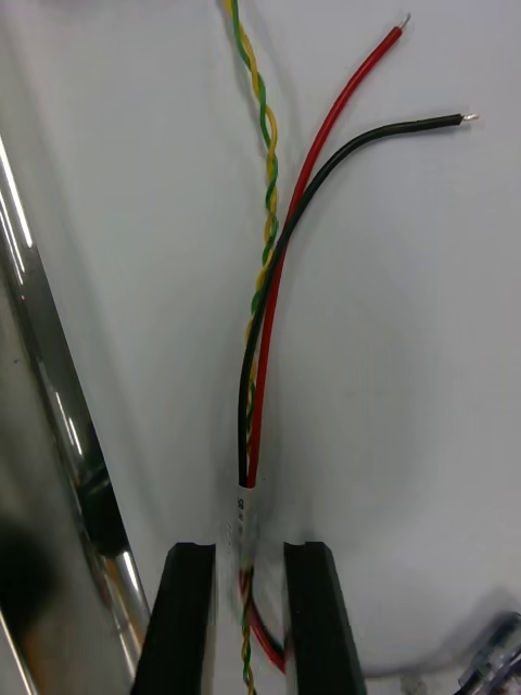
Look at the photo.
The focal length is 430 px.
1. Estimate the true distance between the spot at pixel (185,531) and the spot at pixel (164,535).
The distance separating the spot at pixel (185,531) and the spot at pixel (164,535) is roughly 0.006 m.
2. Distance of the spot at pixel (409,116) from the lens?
Judging by eye, the spot at pixel (409,116) is 0.085 m from the camera.
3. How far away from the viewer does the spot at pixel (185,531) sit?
The camera sees the spot at pixel (185,531) at a depth of 0.111 m.
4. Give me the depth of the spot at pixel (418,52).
The depth of the spot at pixel (418,52) is 0.082 m.
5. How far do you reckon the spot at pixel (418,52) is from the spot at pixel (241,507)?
distance from the spot at pixel (418,52) to the spot at pixel (241,507) is roughly 0.106 m
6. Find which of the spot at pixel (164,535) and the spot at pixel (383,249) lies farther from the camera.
Comparing how far the spot at pixel (164,535) and the spot at pixel (383,249) are from the camera, the farther is the spot at pixel (164,535).
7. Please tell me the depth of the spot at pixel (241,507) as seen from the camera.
The depth of the spot at pixel (241,507) is 0.107 m.
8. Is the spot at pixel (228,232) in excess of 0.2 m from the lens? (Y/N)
N.
